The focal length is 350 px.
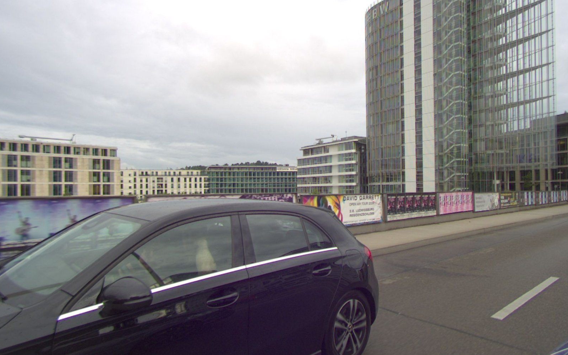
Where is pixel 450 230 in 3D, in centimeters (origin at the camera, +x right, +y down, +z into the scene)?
(562, 164, 1123)

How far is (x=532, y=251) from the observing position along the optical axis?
27.2 feet

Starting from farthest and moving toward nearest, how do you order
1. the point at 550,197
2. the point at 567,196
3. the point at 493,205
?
the point at 567,196 > the point at 550,197 > the point at 493,205

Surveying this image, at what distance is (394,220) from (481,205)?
7.98 meters

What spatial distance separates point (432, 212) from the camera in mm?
13510

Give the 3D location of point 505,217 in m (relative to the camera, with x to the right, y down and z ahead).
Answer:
(10.61, 1.77, 16.17)

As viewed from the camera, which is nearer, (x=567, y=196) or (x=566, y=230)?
(x=566, y=230)

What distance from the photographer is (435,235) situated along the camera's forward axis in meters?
10.0

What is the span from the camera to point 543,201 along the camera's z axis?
25.4 metres

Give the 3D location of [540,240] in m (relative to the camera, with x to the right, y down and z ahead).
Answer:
(7.61, 1.73, 10.10)

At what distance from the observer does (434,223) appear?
1324 centimetres

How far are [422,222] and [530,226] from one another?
4.26m

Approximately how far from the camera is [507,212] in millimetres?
19471

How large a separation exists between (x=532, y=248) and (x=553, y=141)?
9221cm

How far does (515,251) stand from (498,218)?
8379 mm

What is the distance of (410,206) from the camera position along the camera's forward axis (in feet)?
40.5

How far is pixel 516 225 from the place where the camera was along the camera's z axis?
14311 mm

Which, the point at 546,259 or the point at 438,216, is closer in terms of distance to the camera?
the point at 546,259

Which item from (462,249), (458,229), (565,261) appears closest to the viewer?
(565,261)

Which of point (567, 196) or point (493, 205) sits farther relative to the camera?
point (567, 196)

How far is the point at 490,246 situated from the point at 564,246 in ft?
6.01

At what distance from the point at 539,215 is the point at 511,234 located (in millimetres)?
8417

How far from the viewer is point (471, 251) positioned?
822 cm
